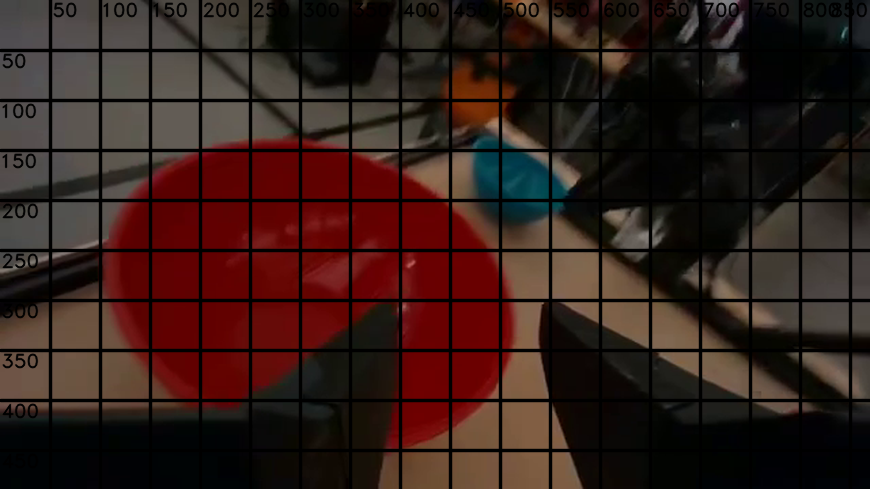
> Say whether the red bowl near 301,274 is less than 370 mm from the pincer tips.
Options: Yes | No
Yes
